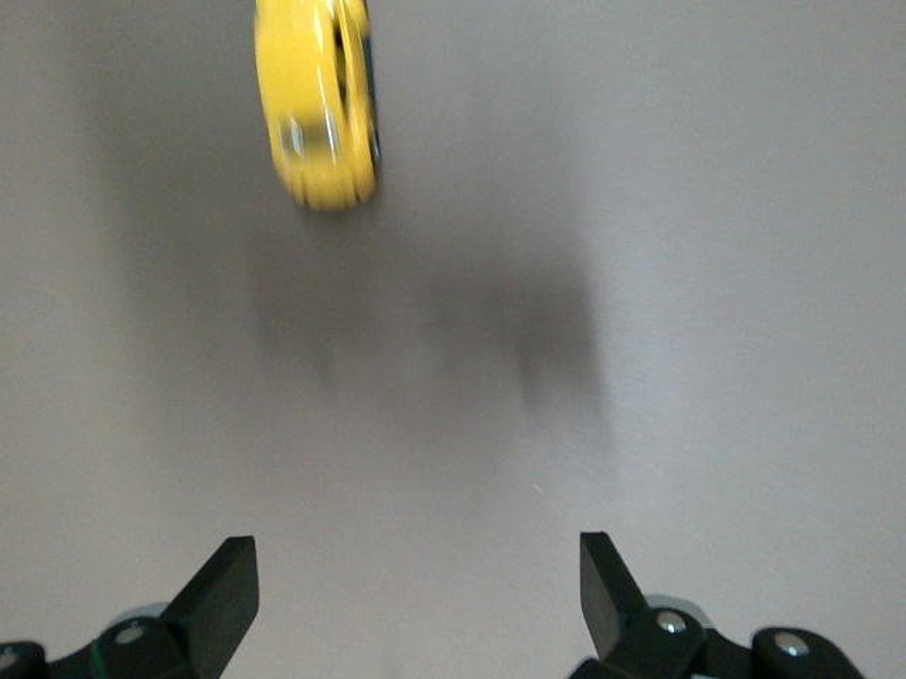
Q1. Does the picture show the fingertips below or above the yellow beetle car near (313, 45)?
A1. below

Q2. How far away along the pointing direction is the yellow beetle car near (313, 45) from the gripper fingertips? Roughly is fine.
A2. around 8 cm

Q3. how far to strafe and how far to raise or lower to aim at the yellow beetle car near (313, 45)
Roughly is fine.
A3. left 5 cm, up 17 cm

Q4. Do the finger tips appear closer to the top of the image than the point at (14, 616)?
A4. yes

